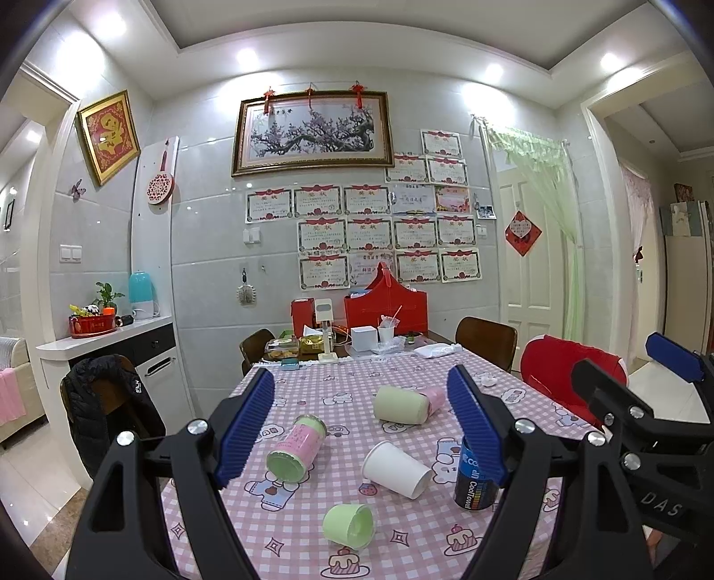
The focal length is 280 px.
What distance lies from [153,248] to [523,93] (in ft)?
10.016

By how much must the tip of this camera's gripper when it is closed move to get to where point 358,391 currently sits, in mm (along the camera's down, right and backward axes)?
(225, -1, -609)

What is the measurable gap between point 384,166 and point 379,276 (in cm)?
67.1

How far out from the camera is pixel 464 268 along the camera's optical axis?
1.608 m

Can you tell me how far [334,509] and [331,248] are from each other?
1370 mm

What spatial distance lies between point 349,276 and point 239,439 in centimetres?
147.2

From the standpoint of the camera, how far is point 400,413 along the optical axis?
1.719 ft

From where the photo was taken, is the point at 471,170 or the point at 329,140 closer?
the point at 329,140

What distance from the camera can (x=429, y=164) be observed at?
1.536m

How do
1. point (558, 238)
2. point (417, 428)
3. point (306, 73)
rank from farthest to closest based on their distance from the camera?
point (558, 238) > point (306, 73) > point (417, 428)

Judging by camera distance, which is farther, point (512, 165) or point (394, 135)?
point (512, 165)

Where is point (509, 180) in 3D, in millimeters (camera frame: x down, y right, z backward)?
(-1130, 1448, -2189)

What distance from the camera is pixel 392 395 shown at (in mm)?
545

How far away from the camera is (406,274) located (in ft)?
5.154

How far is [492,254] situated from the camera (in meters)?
1.626

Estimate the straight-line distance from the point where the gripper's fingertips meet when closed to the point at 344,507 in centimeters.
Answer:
25.0

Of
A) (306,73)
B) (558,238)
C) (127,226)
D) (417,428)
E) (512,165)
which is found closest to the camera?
(417,428)

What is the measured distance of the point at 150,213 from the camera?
1328mm

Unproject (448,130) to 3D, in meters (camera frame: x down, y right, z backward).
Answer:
(-1.125, 0.603, -1.532)

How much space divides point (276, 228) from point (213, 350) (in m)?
0.824

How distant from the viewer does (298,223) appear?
148.6 cm

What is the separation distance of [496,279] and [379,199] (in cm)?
91.5

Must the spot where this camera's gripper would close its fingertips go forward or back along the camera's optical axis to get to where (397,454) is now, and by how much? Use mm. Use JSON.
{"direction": "forward", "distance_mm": 224}

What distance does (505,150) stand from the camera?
1.560 metres

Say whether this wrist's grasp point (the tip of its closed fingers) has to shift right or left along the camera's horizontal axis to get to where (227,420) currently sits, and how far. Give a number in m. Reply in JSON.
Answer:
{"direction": "left", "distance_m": 0.043}

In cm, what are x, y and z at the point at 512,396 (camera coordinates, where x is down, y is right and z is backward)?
(24.9, 38.9, -58.7)
